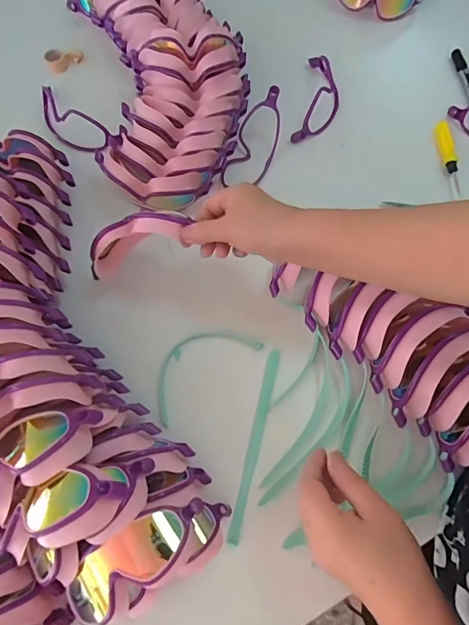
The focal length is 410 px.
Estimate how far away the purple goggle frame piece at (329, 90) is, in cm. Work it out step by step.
Opposite edges: (323, 55), (303, 141)
Real size ≈ 13.0 cm
Apparent size = √((323 - 303)² + (141 - 55)²) = 88 px
Distance = focal length × real size / apparent size = 410 × 13.0 / 88 = 60.6 cm
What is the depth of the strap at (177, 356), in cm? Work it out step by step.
Opposite edges: (159, 422), (258, 340)
Real size ≈ 15.6 cm
Apparent size = √((258 - 159)² + (422 - 340)²) = 129 px
Distance = focal length × real size / apparent size = 410 × 15.6 / 129 = 49.6 cm
